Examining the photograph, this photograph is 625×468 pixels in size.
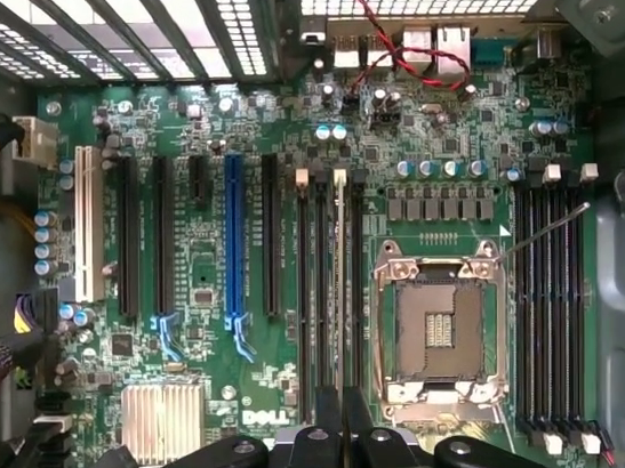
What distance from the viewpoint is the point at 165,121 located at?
258 mm

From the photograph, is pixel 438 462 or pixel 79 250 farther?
pixel 79 250

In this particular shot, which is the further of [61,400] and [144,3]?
[61,400]

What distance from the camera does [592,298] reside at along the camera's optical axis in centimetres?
26.0

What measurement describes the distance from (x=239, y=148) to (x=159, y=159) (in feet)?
0.15

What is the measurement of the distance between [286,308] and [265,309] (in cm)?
1.4

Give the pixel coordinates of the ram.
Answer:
(339,283)

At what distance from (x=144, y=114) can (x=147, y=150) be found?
0.068 ft

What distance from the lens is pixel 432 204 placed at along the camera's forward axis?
0.832 feet

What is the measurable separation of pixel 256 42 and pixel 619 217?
21.5 centimetres

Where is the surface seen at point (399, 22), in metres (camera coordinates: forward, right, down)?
(0.226, 0.044, -0.107)

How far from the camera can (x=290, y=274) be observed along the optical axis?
25.9 cm

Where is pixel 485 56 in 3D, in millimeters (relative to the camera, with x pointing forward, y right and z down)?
(252, 97, -100)

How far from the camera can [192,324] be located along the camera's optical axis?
10.16 inches

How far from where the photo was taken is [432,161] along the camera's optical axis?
0.26 meters

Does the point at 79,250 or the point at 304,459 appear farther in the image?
the point at 79,250

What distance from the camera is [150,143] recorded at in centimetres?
25.8

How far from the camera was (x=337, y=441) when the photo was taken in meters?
0.11
